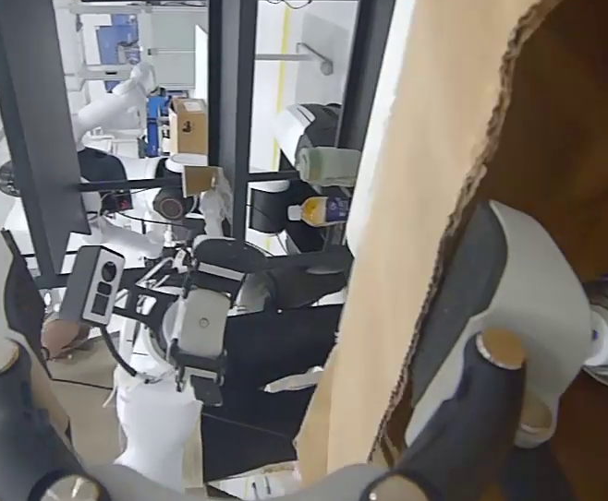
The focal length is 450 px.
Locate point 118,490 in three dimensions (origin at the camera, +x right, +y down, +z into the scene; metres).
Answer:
(-0.026, 0.033, 0.064)

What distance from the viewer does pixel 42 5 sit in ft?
2.041

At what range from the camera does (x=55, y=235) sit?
714 mm

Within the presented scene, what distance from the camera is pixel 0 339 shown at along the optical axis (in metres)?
0.079

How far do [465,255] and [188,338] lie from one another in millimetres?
327

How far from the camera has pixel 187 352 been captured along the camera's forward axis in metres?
0.393

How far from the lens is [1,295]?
0.292ft

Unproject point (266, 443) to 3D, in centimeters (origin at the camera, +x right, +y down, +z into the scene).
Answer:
(-8.1, 37.8, 93.0)

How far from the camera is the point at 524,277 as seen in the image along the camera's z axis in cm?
8.5

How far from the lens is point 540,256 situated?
8.8 cm

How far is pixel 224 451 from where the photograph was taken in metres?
0.904

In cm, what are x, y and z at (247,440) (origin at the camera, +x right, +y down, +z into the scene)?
(-11.7, 36.8, 91.3)

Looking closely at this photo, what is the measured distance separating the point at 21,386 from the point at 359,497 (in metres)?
0.056

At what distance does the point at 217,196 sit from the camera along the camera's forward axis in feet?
2.856
